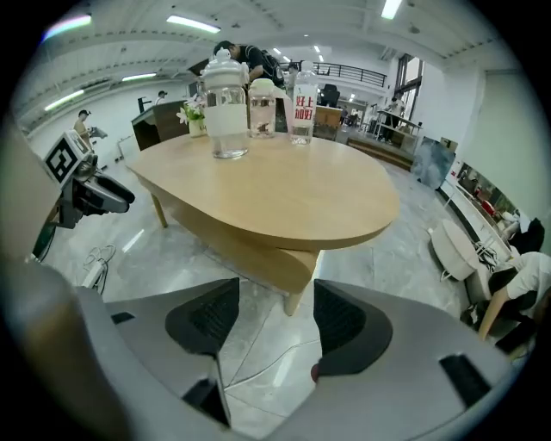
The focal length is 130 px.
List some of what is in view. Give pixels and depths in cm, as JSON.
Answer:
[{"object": "red label", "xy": [301, 107], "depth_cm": 26.4}]

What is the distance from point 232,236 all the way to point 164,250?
716mm

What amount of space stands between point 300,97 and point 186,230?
2.587 ft

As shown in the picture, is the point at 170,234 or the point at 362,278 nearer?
the point at 362,278

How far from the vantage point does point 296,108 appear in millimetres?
272

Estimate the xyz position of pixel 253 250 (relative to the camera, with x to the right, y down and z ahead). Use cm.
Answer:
(-2.2, 3.2, 12.5)

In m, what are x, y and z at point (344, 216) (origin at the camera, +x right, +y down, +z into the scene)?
(0.067, -0.001, 0.117)

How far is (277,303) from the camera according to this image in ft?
1.408

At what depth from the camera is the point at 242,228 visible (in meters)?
0.104

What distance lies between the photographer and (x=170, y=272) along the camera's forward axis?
0.477 m

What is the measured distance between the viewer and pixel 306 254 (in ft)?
0.358

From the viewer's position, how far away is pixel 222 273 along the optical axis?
1.661ft

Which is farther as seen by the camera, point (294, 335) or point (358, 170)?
point (294, 335)

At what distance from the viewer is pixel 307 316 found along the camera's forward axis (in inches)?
15.49

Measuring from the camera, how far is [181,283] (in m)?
0.449

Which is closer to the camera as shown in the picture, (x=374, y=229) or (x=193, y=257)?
(x=374, y=229)

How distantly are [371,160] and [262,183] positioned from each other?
32.0cm

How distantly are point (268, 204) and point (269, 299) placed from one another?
44.8 cm
